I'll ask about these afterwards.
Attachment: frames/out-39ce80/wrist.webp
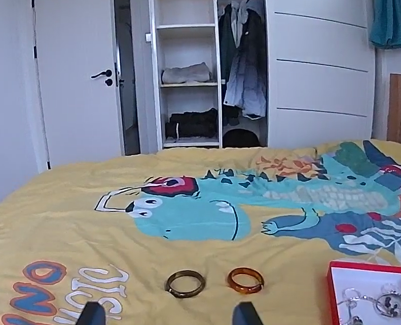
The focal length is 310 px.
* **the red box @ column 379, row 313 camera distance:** 0.47 meters
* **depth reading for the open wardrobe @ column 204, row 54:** 2.18 meters
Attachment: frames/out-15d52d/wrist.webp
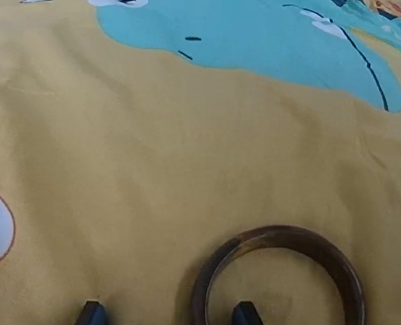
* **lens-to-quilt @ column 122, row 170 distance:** 0.14 meters
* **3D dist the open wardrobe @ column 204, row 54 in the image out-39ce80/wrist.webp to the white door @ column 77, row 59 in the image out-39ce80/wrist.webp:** 0.91 meters
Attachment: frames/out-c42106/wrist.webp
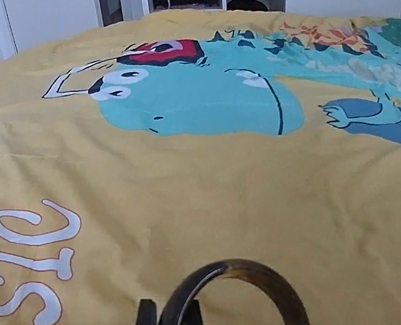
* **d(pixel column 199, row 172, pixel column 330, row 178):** 0.15 meters
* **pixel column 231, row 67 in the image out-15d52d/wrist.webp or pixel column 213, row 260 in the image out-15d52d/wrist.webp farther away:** pixel column 231, row 67 in the image out-15d52d/wrist.webp
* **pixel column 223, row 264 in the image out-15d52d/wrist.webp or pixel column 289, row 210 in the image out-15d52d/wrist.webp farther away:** pixel column 289, row 210 in the image out-15d52d/wrist.webp
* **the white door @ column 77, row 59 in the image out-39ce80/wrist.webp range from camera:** 2.09 meters
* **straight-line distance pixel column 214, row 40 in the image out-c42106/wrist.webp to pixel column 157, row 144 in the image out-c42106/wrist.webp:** 0.46 meters
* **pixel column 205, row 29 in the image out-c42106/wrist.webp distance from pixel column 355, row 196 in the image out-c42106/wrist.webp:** 0.69 meters
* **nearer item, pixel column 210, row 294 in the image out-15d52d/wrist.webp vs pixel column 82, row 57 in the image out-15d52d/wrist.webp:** pixel column 210, row 294 in the image out-15d52d/wrist.webp
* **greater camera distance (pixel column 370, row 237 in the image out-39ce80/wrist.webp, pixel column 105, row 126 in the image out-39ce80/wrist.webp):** pixel column 105, row 126 in the image out-39ce80/wrist.webp
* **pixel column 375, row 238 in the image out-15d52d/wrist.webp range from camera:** 0.14 meters
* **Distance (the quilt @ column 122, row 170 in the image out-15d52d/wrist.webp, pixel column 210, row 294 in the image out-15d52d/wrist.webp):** 0.07 meters
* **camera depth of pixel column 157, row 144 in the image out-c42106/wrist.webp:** 0.39 meters
